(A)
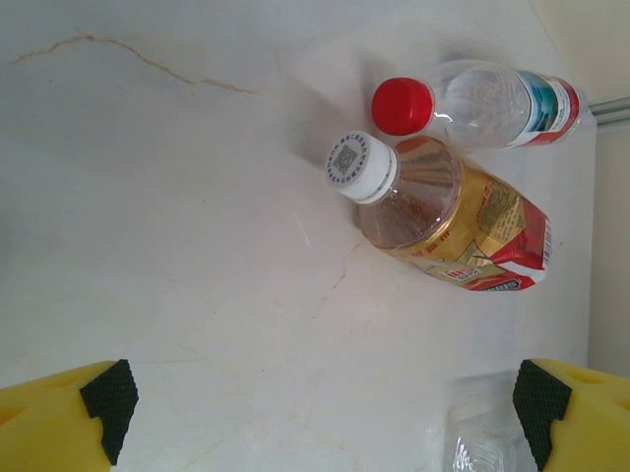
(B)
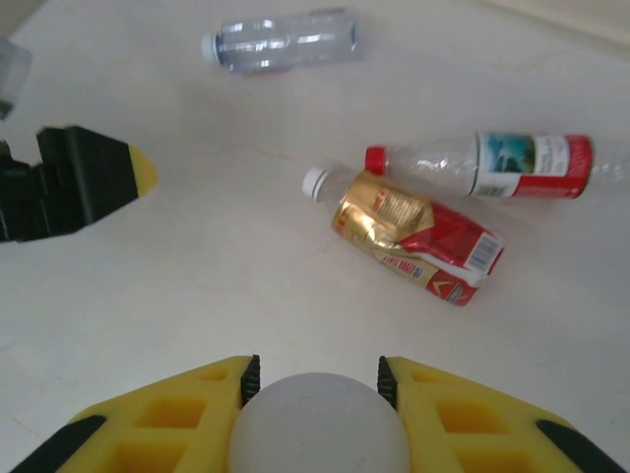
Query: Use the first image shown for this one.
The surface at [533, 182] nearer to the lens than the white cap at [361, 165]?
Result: no
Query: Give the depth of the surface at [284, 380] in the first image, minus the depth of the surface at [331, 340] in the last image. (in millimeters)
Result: -169 mm
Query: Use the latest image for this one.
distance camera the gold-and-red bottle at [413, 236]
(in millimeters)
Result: 320 mm
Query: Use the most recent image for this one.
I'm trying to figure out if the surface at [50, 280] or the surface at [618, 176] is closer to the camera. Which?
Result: the surface at [618, 176]
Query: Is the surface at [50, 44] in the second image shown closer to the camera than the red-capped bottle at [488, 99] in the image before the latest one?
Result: no
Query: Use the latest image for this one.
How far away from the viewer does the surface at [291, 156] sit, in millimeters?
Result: 428 mm
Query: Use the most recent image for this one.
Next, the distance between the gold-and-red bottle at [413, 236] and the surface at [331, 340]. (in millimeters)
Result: 123 mm
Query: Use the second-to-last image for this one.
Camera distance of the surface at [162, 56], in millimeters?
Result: 152 mm
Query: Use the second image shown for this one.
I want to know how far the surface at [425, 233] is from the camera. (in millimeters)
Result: 318 mm
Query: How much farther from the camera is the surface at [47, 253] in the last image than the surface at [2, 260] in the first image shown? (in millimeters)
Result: 303 mm
